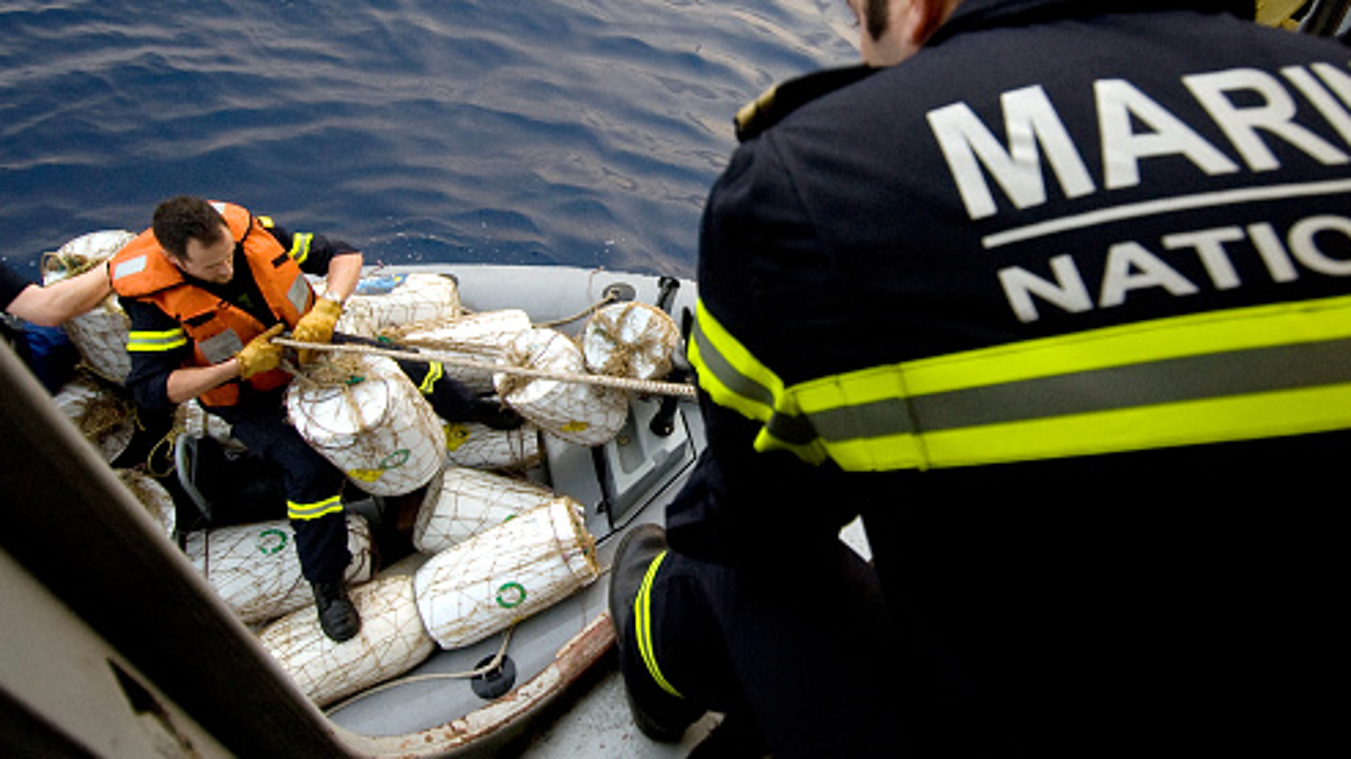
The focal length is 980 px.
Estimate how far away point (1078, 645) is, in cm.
63.4
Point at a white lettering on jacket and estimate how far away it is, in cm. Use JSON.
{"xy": [1163, 135], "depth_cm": 57.2}
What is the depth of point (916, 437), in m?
0.62
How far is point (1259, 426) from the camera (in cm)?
55.4
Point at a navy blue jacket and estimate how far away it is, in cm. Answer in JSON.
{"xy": [1130, 445], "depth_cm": 56.2}
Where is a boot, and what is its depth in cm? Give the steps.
Location: (628, 645)
Endpoints: (626, 535), (661, 741)
Span in the image = sqrt((661 - 626)^2 + (741 - 535)^2) = 209 px
Physical span ≈ 25.3 cm
Distance from the camera = focal length * physical span / span in the image = 980 * 25.3 / 209 = 118.6 cm
